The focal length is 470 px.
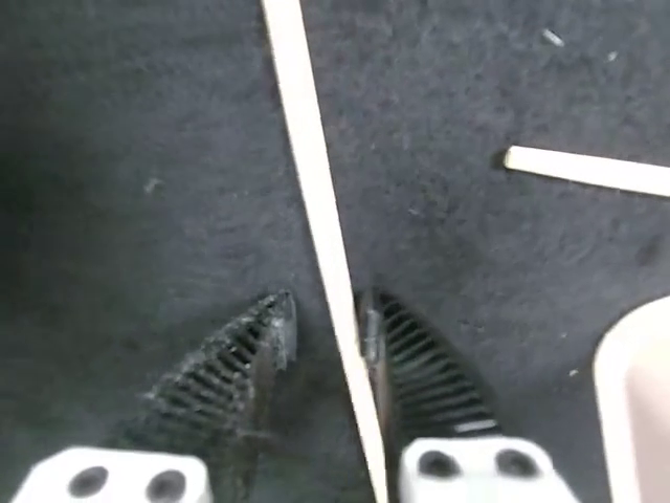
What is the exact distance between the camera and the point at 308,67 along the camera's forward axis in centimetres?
9.5

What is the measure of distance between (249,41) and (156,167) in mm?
33

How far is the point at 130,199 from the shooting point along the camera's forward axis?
104 millimetres

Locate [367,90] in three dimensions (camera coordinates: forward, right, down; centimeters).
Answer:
(9.6, 0.8, -3.1)

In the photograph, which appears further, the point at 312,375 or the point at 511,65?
the point at 312,375

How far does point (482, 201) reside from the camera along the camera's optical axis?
0.355 ft

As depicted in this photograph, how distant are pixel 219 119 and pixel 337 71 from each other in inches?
1.03

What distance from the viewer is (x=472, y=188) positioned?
10.6cm

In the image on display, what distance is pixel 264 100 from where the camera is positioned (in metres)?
0.097

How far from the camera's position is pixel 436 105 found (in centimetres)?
9.7

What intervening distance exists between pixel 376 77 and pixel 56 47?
62 millimetres

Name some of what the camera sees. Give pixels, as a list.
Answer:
- basket [639, 398]

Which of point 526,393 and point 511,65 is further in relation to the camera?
point 526,393

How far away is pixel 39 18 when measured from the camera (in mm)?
88

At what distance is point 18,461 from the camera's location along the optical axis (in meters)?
0.133

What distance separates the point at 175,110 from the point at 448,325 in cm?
8.3

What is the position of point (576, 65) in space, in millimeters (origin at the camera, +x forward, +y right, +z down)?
(95, 49, -36)
